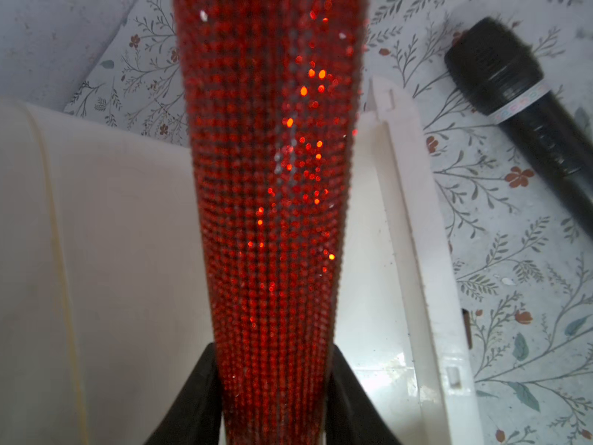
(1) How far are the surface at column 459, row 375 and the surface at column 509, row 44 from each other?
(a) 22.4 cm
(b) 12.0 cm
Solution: a
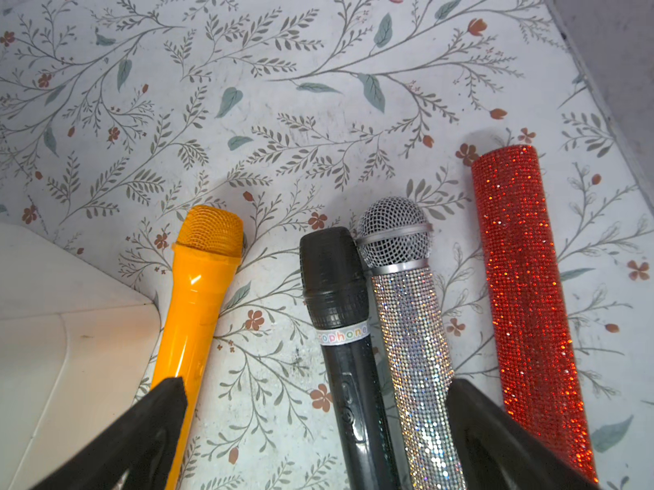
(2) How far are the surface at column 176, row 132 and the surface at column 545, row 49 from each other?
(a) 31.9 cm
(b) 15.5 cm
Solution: a
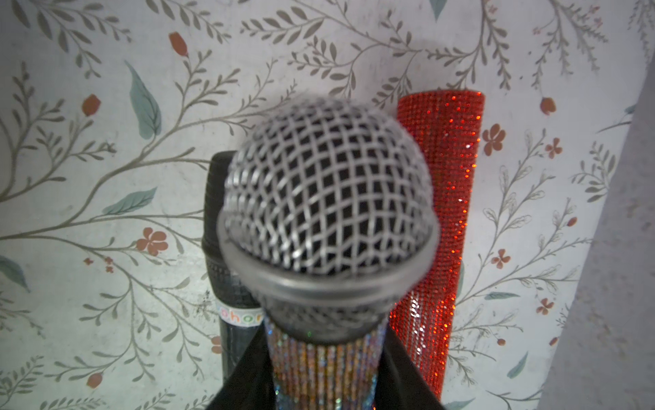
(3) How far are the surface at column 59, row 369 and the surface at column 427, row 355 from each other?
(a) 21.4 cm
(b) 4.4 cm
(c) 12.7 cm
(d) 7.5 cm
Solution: a
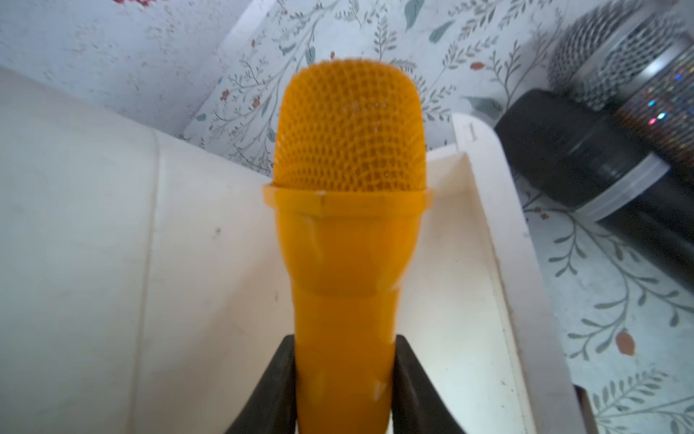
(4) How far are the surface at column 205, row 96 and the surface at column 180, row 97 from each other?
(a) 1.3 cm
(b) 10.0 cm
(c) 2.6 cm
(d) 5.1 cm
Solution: d
